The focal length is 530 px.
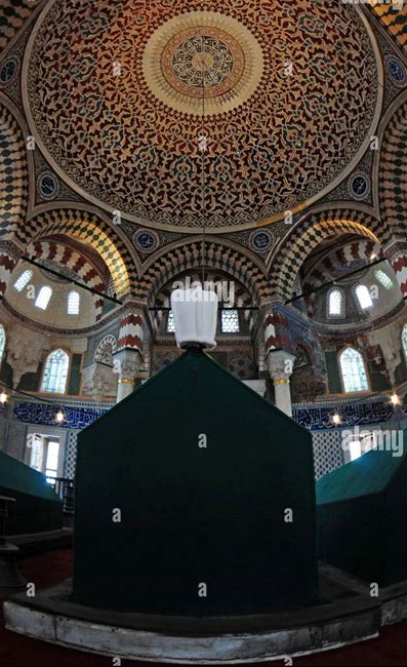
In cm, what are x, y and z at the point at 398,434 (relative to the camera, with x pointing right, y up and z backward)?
(130, -67, -353)

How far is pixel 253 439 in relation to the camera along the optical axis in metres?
2.73

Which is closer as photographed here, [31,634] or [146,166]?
[31,634]

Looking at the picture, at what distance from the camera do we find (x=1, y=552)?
10.2ft

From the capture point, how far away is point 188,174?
464 inches

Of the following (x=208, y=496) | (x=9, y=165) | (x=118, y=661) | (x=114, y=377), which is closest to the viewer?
(x=118, y=661)

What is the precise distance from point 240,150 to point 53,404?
7191 millimetres

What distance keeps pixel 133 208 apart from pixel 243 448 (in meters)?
9.68

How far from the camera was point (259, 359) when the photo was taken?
11.6 metres

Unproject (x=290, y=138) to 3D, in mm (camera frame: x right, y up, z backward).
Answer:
(1893, 4247, -11310)

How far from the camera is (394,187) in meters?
10.5

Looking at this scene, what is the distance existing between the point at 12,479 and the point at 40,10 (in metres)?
8.48

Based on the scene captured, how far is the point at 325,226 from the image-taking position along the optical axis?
37.1 ft

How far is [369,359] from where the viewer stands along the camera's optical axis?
1257 centimetres

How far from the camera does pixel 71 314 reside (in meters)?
13.7

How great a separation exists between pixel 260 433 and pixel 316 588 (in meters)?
0.79

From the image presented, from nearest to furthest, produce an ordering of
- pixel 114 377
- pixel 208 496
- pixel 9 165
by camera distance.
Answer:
1. pixel 208 496
2. pixel 9 165
3. pixel 114 377

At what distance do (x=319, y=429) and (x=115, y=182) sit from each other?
23.4 ft

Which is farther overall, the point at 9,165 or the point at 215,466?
the point at 9,165

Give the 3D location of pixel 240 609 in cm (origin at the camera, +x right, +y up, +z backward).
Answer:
(17, -130, -252)

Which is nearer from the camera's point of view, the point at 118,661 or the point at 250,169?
the point at 118,661

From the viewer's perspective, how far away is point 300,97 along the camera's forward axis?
1097 centimetres

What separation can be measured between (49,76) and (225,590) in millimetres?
10442
